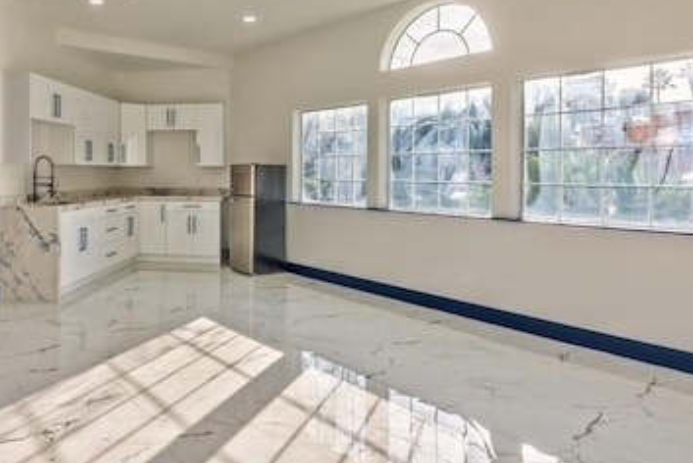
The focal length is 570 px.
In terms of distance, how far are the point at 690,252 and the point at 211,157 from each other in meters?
5.18

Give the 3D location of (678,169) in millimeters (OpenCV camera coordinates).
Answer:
(2041, -413, 3879)

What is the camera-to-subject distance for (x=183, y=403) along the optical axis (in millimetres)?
3002

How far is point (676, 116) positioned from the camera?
386 cm

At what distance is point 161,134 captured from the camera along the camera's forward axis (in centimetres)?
738

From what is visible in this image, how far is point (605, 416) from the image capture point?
3168mm

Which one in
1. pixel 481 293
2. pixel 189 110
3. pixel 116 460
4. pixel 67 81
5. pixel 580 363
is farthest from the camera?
pixel 189 110

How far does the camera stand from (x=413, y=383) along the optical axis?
3.46 metres

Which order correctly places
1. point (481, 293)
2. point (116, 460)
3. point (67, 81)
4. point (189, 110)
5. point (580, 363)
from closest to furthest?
point (116, 460) → point (580, 363) → point (481, 293) → point (67, 81) → point (189, 110)

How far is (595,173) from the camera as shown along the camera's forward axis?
4.24 metres

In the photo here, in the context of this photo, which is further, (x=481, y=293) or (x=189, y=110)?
(x=189, y=110)

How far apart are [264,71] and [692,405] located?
5.22 meters

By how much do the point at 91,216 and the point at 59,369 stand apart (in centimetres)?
253

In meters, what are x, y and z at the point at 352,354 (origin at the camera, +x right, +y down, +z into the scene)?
(0.01, 0.80, 3.94)

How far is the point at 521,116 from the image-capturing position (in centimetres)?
457

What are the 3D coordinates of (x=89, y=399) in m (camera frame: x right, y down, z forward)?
(-1.38, 0.89, 2.96)

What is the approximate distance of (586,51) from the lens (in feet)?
13.5

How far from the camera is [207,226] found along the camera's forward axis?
22.3 ft

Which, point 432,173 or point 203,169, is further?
point 203,169

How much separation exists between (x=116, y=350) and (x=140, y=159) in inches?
153

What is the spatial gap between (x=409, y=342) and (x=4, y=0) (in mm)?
4599

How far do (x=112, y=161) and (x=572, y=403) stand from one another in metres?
5.57

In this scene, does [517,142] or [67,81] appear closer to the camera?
[517,142]
